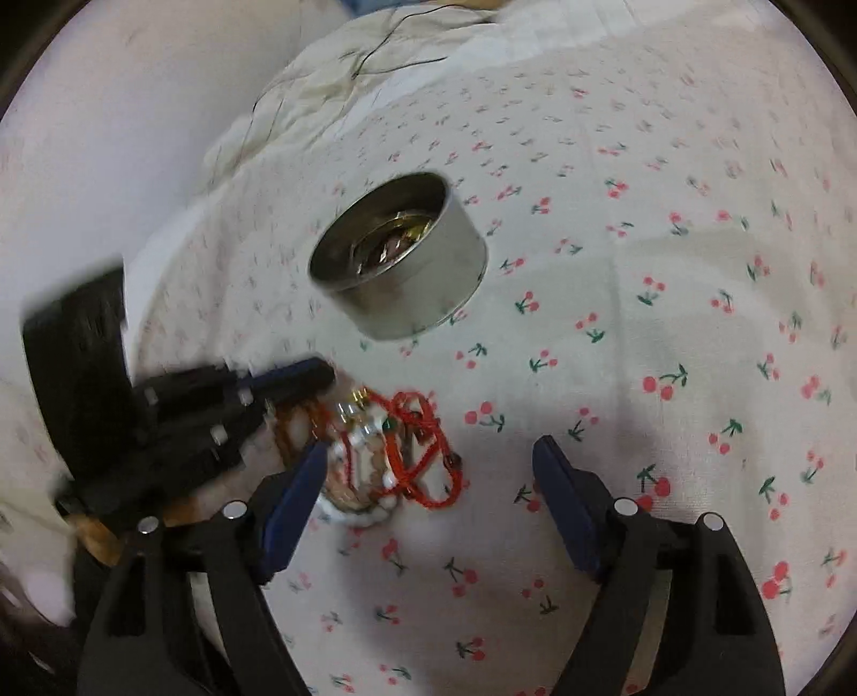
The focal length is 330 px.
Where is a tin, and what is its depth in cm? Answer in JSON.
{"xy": [406, 299], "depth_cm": 16.3}
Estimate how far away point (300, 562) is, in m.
0.15
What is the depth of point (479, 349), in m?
0.16
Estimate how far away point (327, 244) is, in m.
0.20
